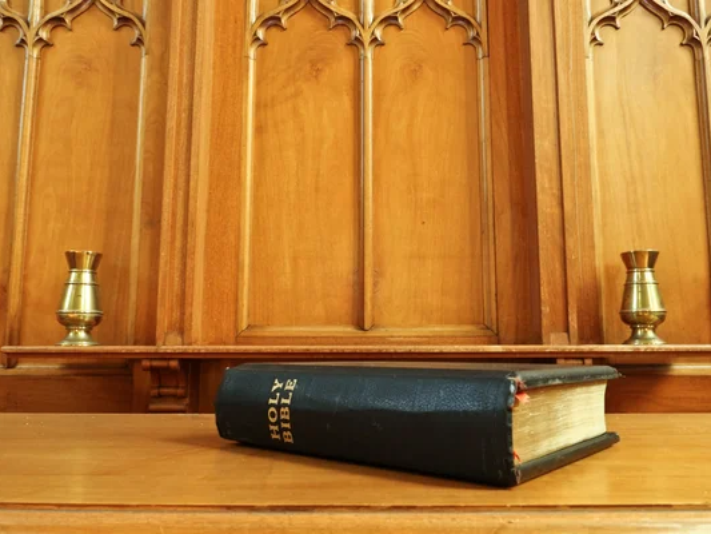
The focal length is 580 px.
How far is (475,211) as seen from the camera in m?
1.71

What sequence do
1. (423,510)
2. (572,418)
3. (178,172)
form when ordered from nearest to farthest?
(423,510), (572,418), (178,172)

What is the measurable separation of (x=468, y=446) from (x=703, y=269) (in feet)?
4.91

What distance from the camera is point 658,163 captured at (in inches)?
67.2

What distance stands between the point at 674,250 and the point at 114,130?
5.58 feet

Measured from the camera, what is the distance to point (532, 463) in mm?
490

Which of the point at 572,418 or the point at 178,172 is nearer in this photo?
the point at 572,418

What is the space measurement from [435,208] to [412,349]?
475 millimetres

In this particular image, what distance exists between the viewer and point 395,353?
1.44 m

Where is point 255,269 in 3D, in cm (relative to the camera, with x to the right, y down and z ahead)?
(-29, 1, 171)

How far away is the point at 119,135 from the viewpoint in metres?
1.78

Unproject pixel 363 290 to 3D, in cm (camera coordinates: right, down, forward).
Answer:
(2, 7, 167)

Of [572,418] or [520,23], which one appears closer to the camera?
[572,418]

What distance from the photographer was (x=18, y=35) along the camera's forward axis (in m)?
1.85

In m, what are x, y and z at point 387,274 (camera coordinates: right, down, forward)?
(0.09, 0.02, 1.69)

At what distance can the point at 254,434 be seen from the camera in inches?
25.7

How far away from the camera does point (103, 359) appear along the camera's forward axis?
1547 millimetres

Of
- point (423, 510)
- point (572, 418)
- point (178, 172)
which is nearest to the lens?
point (423, 510)

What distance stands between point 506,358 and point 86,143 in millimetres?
1379

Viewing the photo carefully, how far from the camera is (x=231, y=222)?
170cm

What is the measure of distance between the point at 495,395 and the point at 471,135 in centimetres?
138

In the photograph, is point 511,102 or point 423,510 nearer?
point 423,510

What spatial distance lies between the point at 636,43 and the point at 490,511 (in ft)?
5.87
